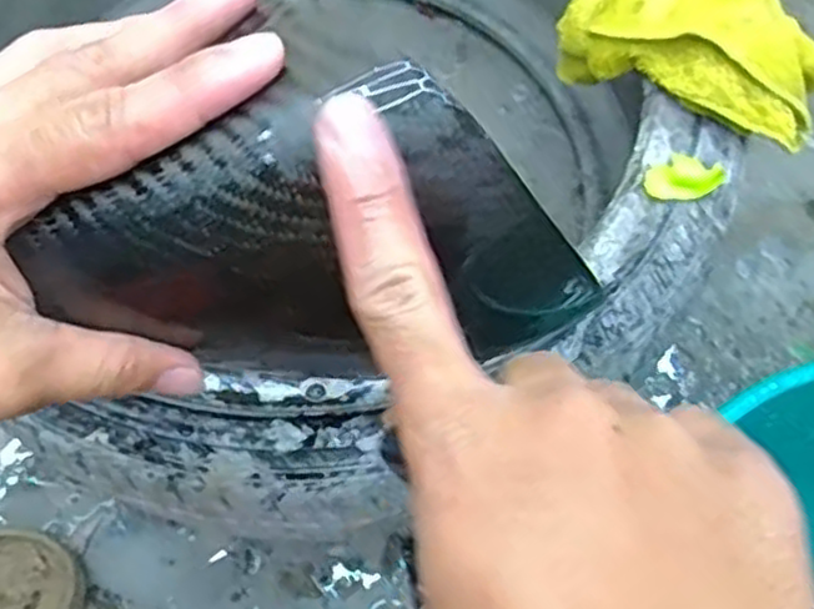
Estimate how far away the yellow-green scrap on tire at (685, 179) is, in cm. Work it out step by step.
Opposite edges: (643, 176), (728, 177)
Physical span ≈ 5.1 cm
Apparent span = √((728 − 643)² + (177 − 176)²) = 85 px
Focal length ≈ 850 px
Depth = focal length × physical span / apparent span = 850 × 5.1 / 85 = 51.0 cm
